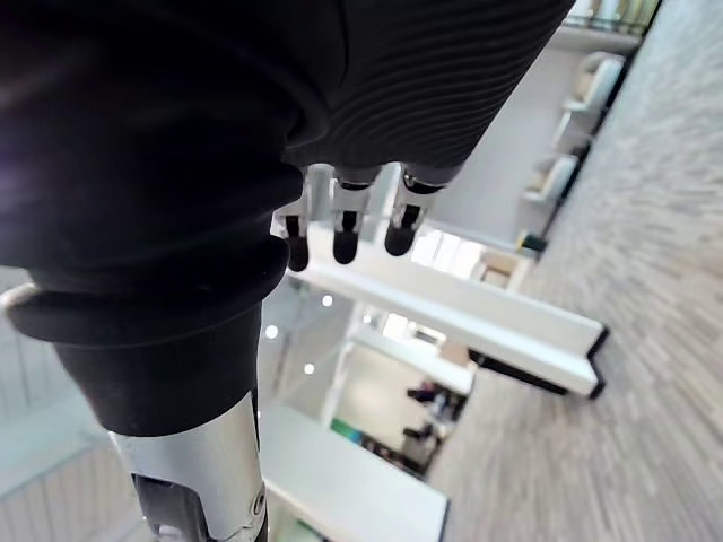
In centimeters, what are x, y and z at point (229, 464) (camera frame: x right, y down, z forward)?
(-2.6, 3.8, 7.3)

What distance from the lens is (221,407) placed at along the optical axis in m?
0.067

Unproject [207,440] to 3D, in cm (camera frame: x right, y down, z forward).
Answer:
(-2.8, 3.1, 6.8)

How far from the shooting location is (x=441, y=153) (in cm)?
7.8

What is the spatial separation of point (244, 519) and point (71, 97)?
0.089 meters

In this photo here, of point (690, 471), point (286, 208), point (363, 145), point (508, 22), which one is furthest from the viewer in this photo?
point (690, 471)

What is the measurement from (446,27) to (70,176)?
0.052m

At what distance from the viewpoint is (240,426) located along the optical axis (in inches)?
2.89

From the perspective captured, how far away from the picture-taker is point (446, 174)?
9.3cm

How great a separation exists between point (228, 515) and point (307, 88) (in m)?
0.088

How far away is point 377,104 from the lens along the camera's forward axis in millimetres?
61

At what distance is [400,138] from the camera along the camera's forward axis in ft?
0.233

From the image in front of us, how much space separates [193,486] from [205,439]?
0.038ft

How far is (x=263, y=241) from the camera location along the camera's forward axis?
0.062 meters

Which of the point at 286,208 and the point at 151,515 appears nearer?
the point at 151,515

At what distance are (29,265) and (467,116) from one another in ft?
0.242

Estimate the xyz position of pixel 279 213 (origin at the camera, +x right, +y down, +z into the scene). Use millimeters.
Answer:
(-29, -29, 141)

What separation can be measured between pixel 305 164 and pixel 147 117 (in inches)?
1.77

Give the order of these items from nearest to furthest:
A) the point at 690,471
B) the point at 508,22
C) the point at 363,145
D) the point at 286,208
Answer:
the point at 508,22
the point at 363,145
the point at 286,208
the point at 690,471

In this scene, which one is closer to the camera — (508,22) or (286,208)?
(508,22)

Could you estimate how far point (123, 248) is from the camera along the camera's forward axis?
4.4 centimetres

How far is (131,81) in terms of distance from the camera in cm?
3.6

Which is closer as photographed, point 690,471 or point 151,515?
point 151,515
